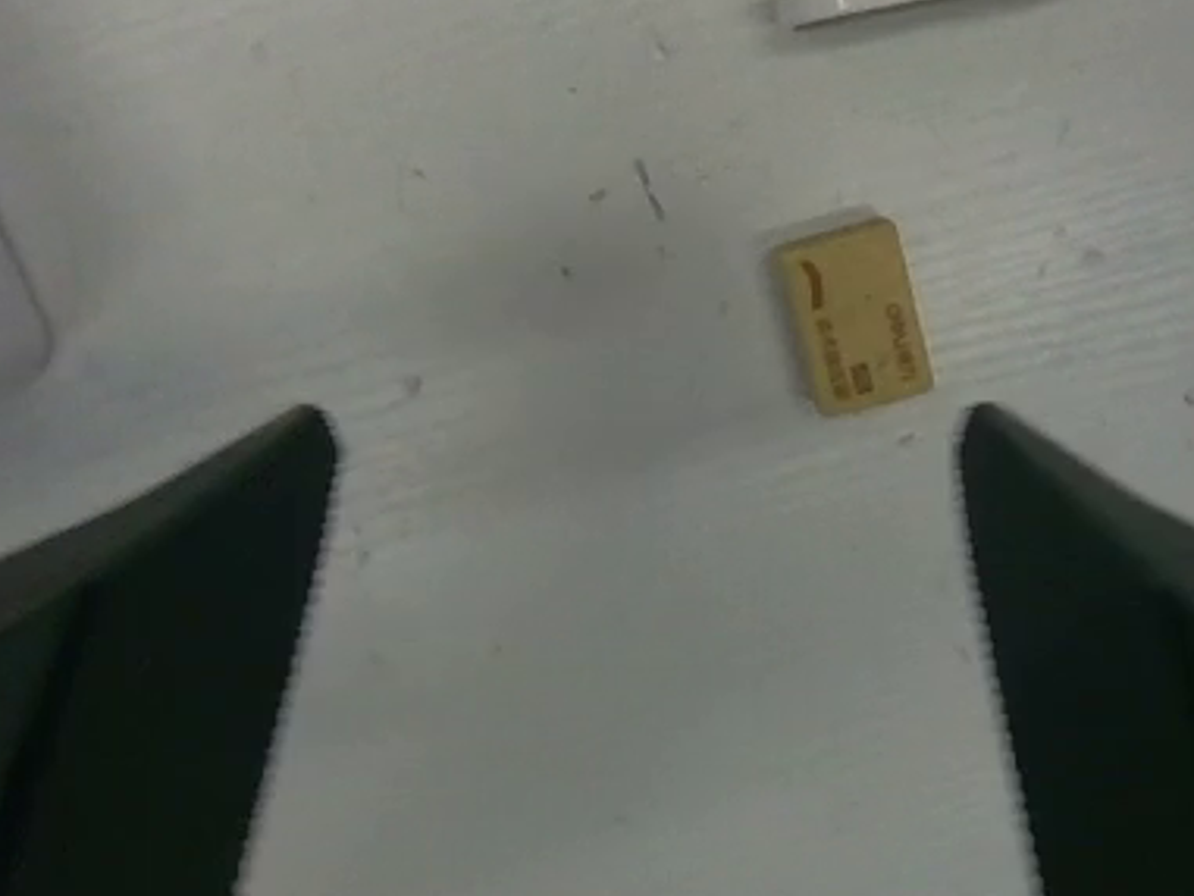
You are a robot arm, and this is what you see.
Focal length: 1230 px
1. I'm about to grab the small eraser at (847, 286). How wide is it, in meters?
around 0.021 meters
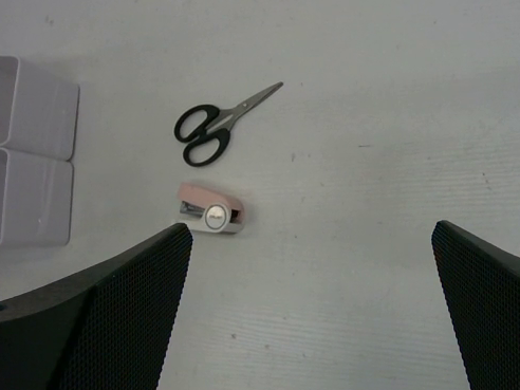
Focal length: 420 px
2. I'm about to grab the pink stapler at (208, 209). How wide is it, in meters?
around 0.036 meters
